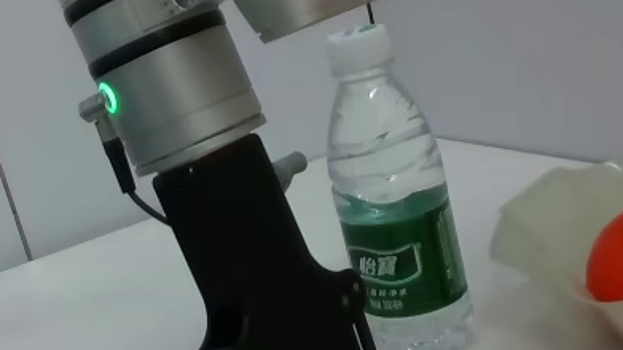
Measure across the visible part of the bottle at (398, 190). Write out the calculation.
Physical span ≈ 5.9 cm
Opposite edges: (335, 204), (445, 181)
Apparent span = √((445 − 335)² + (204 − 181)²) = 112 px
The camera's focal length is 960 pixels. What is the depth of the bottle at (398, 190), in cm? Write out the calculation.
Distance from the camera = focal length × physical span ÷ apparent span = 960 × 5.9 ÷ 112 = 50.6 cm
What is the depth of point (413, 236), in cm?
49.8
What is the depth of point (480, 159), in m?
0.867
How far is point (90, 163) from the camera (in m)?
0.941
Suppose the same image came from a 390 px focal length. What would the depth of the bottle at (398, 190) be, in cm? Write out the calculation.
Distance from the camera = focal length × physical span ÷ apparent span = 390 × 5.9 ÷ 112 = 20.5 cm
